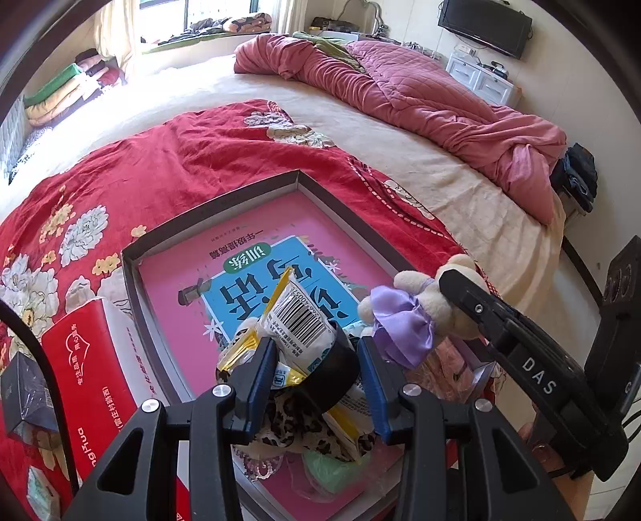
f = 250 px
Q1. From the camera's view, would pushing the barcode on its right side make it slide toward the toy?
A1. no

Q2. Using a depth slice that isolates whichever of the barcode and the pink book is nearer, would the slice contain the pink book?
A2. no

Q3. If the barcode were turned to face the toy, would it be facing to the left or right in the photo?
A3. right

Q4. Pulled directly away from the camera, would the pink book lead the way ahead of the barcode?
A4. yes

